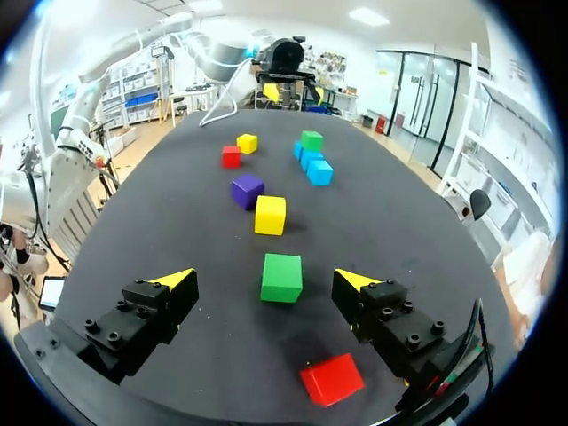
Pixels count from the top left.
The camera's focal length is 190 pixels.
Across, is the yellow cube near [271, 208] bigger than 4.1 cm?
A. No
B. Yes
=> A
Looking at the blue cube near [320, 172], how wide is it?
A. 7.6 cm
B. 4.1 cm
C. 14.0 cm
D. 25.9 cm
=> B
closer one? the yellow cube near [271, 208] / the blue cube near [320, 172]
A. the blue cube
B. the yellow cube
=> B
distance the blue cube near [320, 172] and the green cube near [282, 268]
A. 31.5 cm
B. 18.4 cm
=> B
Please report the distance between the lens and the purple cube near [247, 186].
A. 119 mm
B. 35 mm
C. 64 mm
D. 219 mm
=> D
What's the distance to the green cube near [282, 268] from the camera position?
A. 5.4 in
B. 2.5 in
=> A
